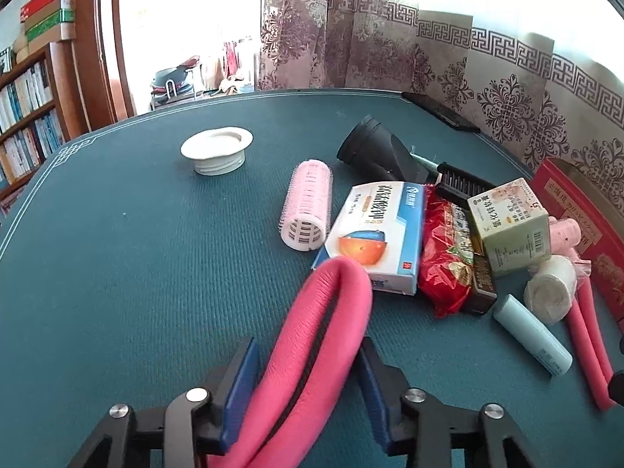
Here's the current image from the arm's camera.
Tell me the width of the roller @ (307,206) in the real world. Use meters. 0.029 m
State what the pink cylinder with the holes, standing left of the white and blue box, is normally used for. Curling hair
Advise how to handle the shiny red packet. Grip it gently so the thin wrapper doesn't tear and the contents aren't crushed.
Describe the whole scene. A gripper holds a looped pink stick over a table with a dark teal covering. A small white dish sits apart from a cluster of boxes, a red packet and other small items on the right. Behind the table are patterned curtains, and bookshelves stand on the left.
